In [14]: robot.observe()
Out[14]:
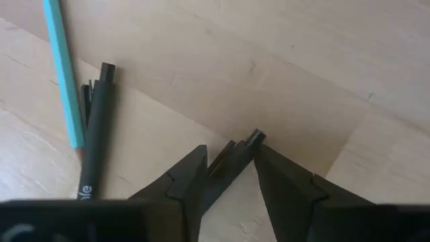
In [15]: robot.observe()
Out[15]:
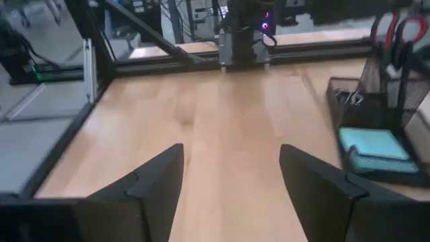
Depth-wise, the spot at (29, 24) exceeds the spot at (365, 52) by 293 centimetres.
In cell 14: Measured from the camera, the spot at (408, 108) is 9 centimetres away.
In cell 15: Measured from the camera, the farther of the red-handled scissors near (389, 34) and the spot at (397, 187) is the red-handled scissors near (389, 34).
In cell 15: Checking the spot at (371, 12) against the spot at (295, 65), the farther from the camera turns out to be the spot at (295, 65).
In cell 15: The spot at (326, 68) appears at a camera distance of 50 centimetres.
